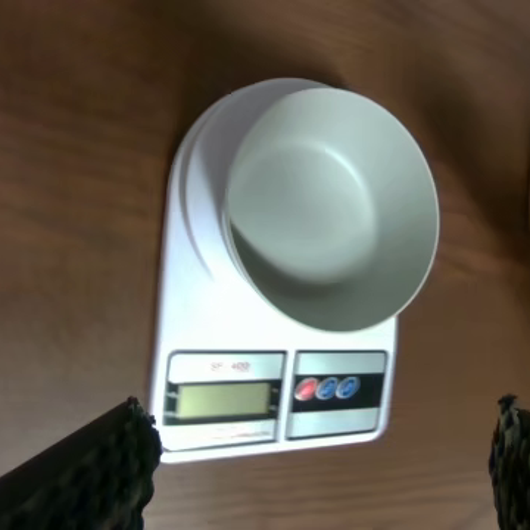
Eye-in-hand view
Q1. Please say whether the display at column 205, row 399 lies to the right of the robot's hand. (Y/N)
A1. N.

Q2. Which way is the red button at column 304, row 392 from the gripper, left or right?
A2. left

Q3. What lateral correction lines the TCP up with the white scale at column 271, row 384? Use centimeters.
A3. left by 3.3

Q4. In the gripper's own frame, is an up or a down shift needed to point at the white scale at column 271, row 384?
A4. down

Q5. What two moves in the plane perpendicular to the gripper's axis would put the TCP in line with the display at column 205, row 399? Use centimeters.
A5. left by 6.7; down by 10.8

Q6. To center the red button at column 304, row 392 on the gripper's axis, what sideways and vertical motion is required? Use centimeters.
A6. left by 1.5; down by 12.5

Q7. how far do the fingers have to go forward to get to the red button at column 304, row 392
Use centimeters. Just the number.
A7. 15.6

